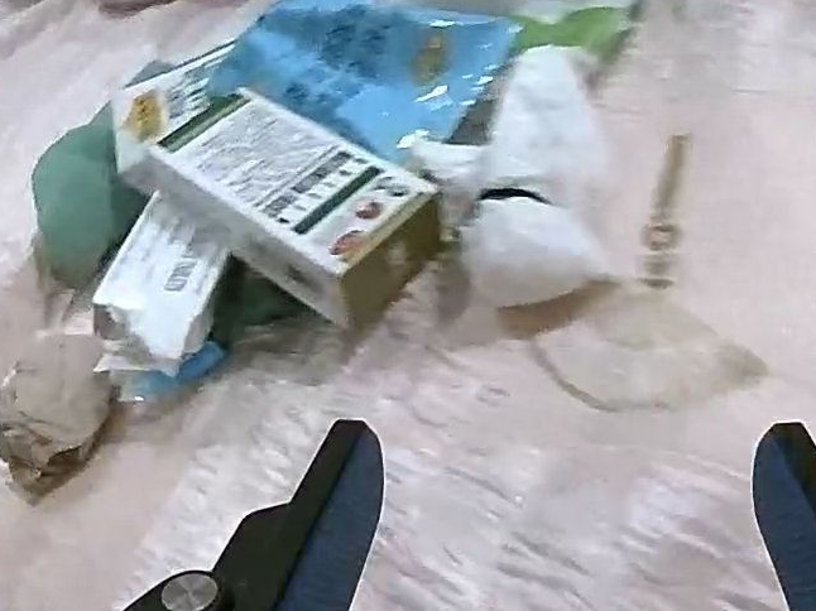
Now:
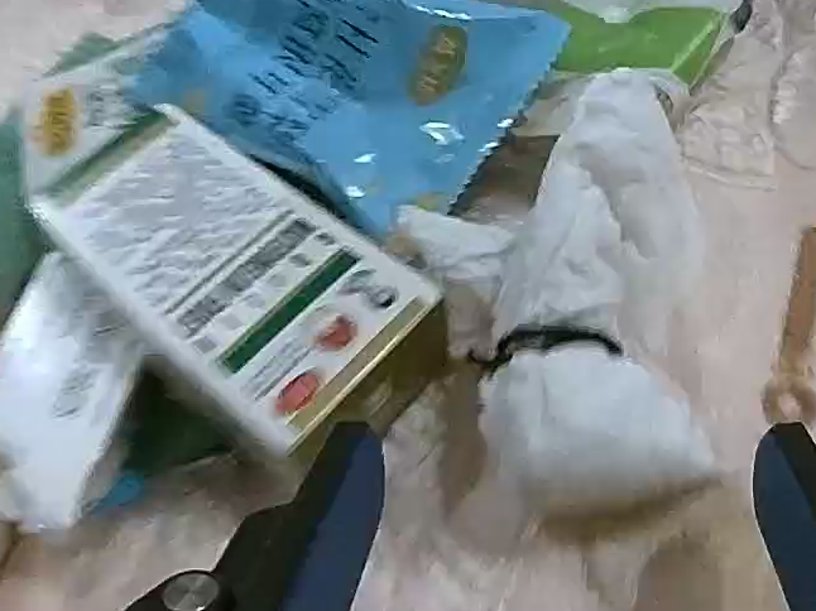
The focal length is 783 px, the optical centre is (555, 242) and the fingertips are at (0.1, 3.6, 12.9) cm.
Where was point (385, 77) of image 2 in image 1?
[395, 66]
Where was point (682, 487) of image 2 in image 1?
[592, 284]
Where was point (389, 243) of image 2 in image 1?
[402, 161]
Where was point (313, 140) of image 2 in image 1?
[347, 109]
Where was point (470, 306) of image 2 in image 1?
[455, 193]
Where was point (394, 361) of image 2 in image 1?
[407, 229]
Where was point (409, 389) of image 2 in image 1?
[417, 259]
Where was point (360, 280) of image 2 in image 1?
[384, 182]
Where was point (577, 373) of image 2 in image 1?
[521, 208]
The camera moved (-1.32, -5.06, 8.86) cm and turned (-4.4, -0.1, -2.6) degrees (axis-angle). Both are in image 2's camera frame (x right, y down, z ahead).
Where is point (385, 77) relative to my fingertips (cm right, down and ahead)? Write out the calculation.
In image 1: (395, 66)
Lens distortion: small
Corrected for the turn = (395, 66) rotated by (4.4, 0.1, 2.6) degrees = (403, -6)
Disparity in y = -6 − 77 = -83 px
Pixels from centre = -6 − 242 = -248 px
Depth = (focal length × move down − pixels from centre × move ahead) / disparity = (783 × (-5.06) − (-248) × 8.86) / (-83) = (-3961.98 − (-2197.28)) / (-83) = -1764.7 / (-83) = 21.3 cm
Right of the camera ≈ -4.8 cm
Down from the camera ≈ -4.6 cm
From the fingertips = (right, down, depth) − fingertips = (-4.8, -4.6, 21.3) − (0.1, 3.6, 12.9) = (-4.9, -8.2, 8.4) cm
Is that point where the fingertips would close? no
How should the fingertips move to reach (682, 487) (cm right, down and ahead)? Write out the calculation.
In image 1: (592, 284)
Lens distortion: small
Corrected for the turn = (592, 284) rotated by (4.4, 0.1, 2.6) degrees = (593, 226)
Disparity in y = 226 − 487 = -261 px
Pixels from centre = 226 − 242 = -16 px
Depth = (focal length × move down − pixels from centre × move ahead) / disparity = (783 × (-5.06) − (-16) × 8.86) / (-261) = (-3961.98 − (-141.76)) / (-261) = -3820.22 / (-261) = 14.6 cm
Right of the camera ≈ 2.5 cm
Down from the camera ≈ 4.8 cm
From the fingertips = (right, down, depth) − fingertips = (2.5, 4.8, 14.6) − (0.1, 3.6, 12.9) = (2.4, 1.2, 1.7) cm
Is that point where the fingertips would close? maybe
